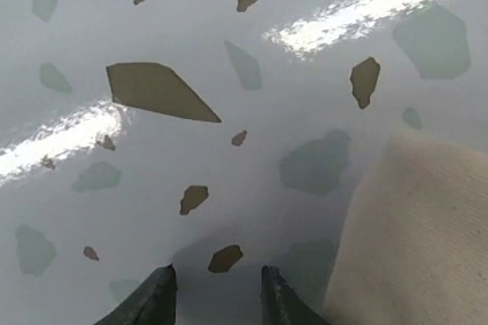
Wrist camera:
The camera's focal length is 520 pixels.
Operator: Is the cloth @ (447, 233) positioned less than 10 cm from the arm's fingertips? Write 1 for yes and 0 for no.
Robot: 1
